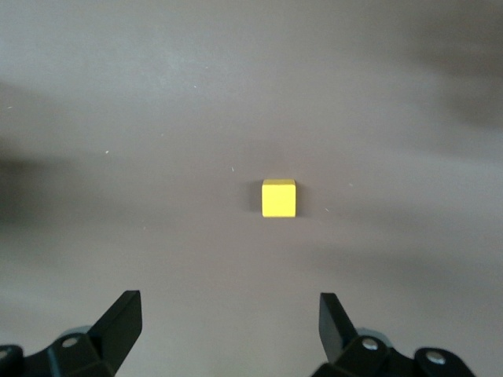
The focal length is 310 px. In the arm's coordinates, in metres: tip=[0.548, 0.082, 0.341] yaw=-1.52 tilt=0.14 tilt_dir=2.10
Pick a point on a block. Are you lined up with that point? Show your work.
Block: at (278, 192)
Spot straight below the gripper: (269, 193)
Gap right in the image ≈ 0.014 m
Gap up in the image ≈ 0.002 m
Image right, in the arm's axes = (cos(yaw), sin(yaw)) = (cos(-1.52), sin(-1.52)) = (0.051, -0.999)
Image up, in the arm's axes = (-sin(yaw), cos(yaw)) = (0.999, 0.051)
Move = gap right × image right + gap up × image up = 0.014 × (0.051, -0.999) + 0.002 × (0.999, 0.051) = (0.003, -0.014) m
Target = tip + move = (0.548, 0.082) + (0.003, -0.014) = (0.551, 0.068) m
Distance to move = √(0.003² + (-0.014)²) = 0.014 m
Lined up (within 0.02 m)? 0.014 < 0.02, so yes
